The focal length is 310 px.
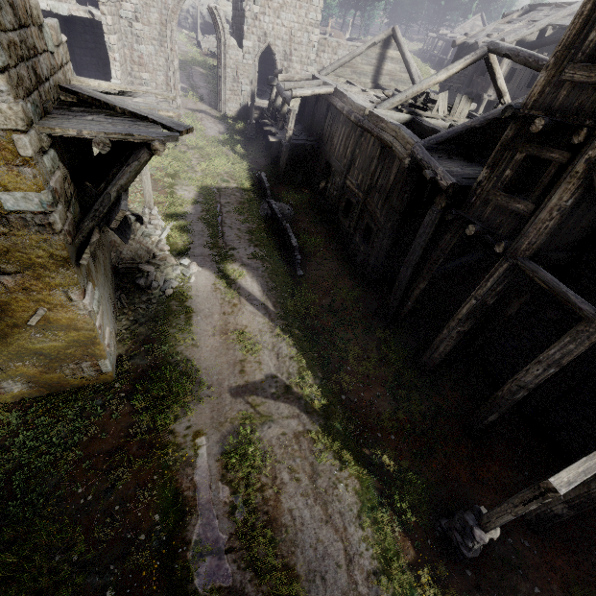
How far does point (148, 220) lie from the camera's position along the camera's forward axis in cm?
1319

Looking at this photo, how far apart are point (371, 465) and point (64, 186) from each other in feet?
32.2

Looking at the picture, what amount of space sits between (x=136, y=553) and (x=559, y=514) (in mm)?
9477

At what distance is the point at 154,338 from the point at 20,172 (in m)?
6.09

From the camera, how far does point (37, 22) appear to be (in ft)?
19.7

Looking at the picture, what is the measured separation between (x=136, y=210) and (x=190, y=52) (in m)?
36.6

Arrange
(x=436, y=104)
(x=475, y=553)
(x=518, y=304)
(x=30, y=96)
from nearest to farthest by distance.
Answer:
(x=30, y=96) → (x=475, y=553) → (x=518, y=304) → (x=436, y=104)

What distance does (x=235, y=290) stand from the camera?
12.0m

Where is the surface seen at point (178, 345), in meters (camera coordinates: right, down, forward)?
(-3.85, 1.55, 9.99)

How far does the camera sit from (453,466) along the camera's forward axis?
8.71 metres

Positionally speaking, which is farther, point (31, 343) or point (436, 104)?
point (436, 104)

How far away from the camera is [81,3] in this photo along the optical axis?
2345 centimetres

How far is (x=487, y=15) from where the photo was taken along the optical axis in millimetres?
58830

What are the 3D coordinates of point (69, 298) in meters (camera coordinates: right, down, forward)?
(-4.97, 0.00, 6.74)

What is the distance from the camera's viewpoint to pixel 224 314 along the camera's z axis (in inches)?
439

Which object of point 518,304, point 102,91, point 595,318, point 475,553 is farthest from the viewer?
point 518,304

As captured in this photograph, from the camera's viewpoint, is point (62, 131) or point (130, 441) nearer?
point (62, 131)

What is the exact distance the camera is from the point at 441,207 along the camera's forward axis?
987cm

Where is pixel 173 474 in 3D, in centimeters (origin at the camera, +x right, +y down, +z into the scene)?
(-298, 423, 741)

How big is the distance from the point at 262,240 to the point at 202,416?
848 cm

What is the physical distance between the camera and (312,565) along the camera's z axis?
6545 millimetres

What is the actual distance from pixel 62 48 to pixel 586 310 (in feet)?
45.5

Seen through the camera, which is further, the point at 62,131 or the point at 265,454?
the point at 265,454
